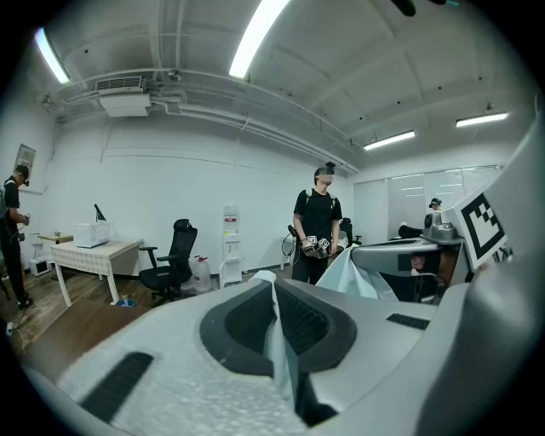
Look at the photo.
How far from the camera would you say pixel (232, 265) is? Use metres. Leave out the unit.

2.05

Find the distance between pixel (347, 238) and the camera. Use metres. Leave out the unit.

3.15

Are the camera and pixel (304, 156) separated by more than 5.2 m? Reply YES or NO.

NO

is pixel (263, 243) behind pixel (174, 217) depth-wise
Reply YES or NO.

YES

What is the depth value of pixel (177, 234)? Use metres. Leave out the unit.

1.51

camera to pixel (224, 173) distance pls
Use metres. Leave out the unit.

2.20

